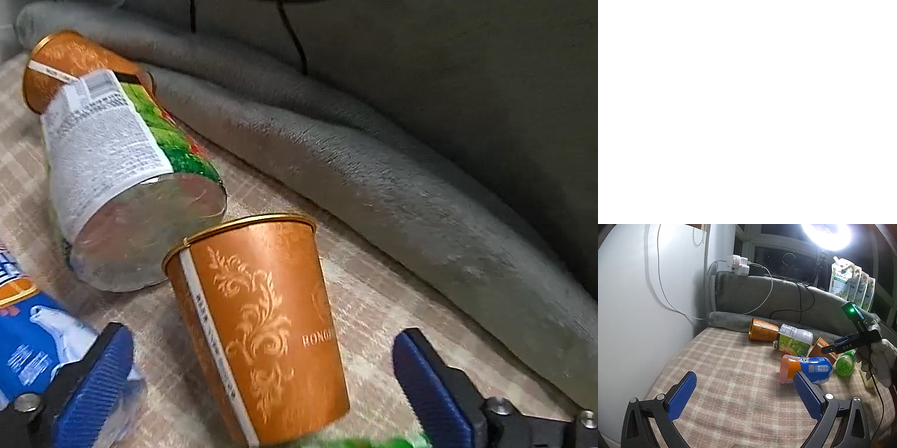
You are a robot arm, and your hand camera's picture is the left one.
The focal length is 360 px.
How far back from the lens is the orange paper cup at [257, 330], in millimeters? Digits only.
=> 125
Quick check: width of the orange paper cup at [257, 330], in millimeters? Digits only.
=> 57
